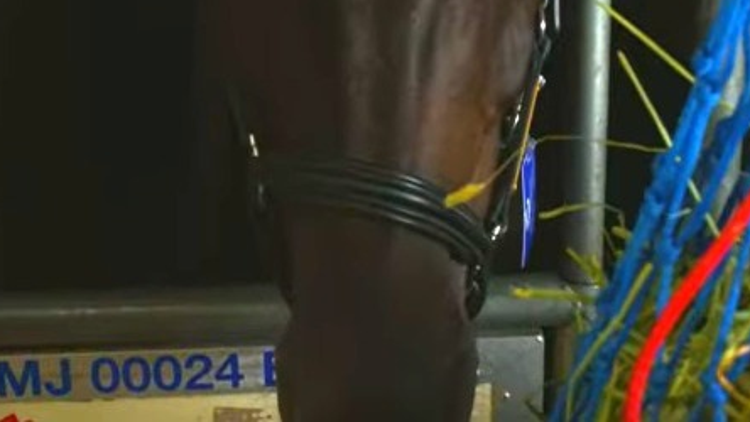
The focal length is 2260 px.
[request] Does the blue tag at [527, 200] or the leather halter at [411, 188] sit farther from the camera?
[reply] The blue tag
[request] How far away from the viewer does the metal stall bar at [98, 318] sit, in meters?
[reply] 1.668 m
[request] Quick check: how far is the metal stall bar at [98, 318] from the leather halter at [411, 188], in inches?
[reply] 13.8 in
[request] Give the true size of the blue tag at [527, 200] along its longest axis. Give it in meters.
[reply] 0.095 m
